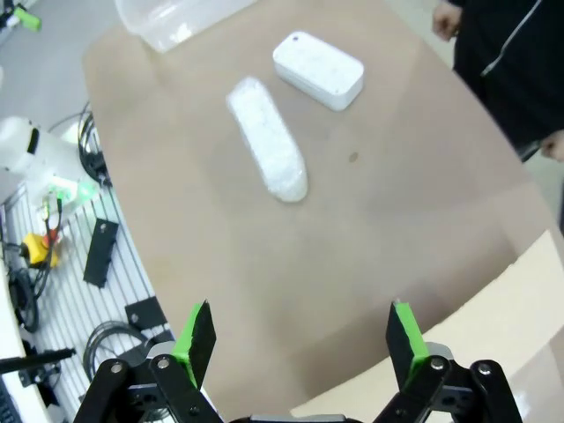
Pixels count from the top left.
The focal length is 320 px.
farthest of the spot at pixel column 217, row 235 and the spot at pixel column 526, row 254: spot at pixel column 217, row 235
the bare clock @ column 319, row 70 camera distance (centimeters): 42.5
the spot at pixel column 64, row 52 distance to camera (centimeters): 181.4
